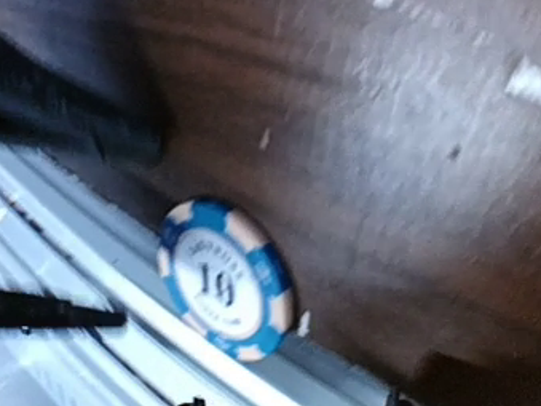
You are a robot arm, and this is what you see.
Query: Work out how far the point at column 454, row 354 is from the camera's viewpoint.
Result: 0.092 m.
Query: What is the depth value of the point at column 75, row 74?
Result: 0.138 m.
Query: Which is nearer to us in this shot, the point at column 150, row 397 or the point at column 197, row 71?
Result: The point at column 197, row 71.
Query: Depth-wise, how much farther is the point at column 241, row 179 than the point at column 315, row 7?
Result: 0.026 m.
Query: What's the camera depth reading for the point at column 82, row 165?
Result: 0.151 m.
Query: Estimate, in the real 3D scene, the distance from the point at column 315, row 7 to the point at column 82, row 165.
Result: 0.094 m.
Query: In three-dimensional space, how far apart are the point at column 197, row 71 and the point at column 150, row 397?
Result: 0.120 m.
